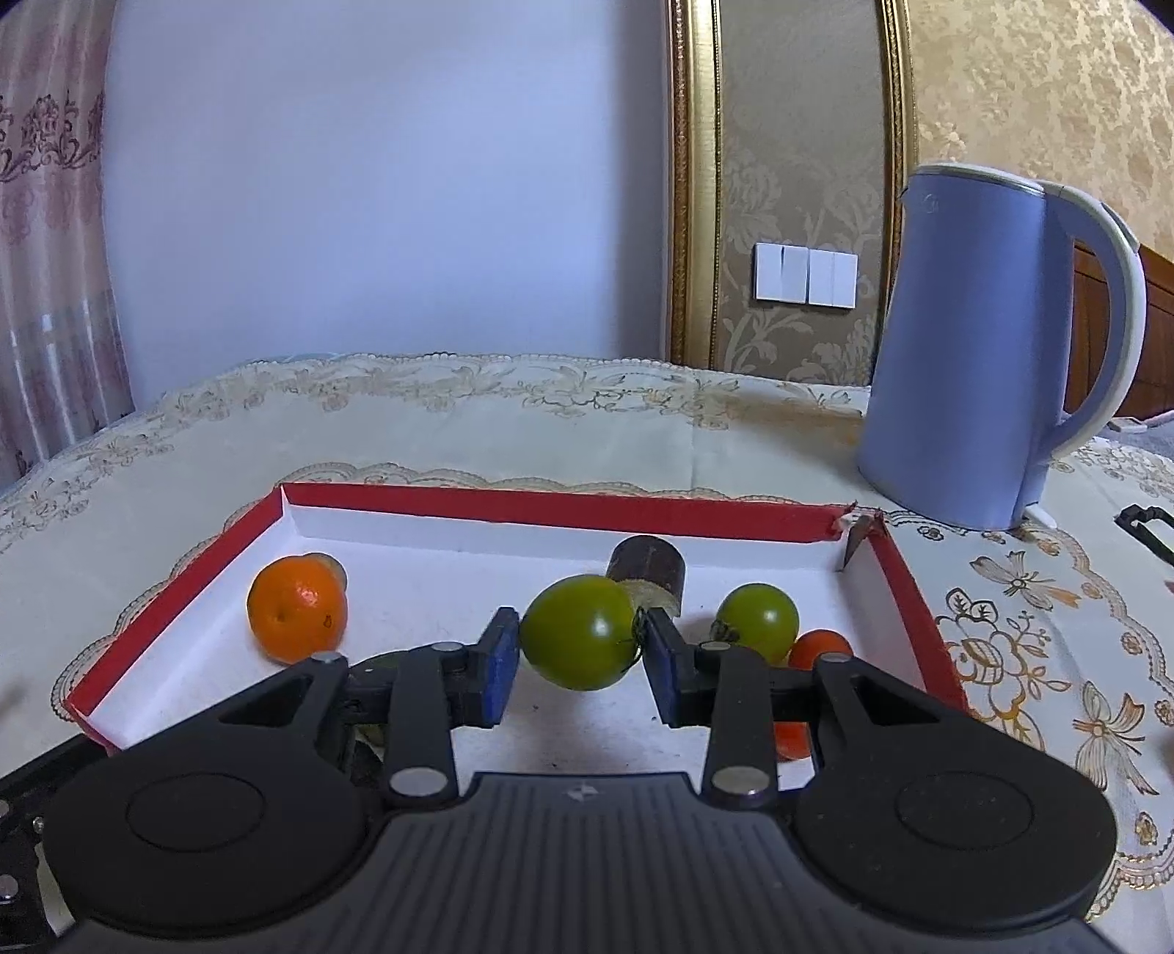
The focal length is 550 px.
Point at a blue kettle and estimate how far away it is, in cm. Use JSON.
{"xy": [968, 422], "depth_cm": 28.0}
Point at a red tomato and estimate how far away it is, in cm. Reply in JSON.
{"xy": [792, 743], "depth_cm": 14.8}
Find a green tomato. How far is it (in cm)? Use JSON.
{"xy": [577, 637], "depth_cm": 13.0}
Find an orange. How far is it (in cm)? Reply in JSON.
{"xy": [295, 604], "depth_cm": 19.3}
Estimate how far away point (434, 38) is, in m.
0.68
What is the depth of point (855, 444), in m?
0.42
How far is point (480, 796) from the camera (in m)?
0.05
